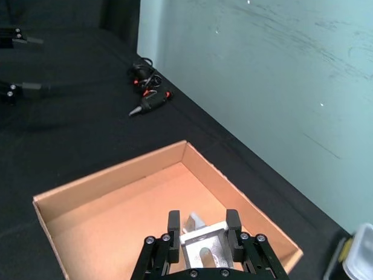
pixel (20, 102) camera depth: 15.4 in
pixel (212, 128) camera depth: 18.2 in
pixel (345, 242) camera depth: 12.1 in
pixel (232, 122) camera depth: 32.5 in
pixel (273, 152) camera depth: 28.5 in
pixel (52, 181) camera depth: 11.6 in
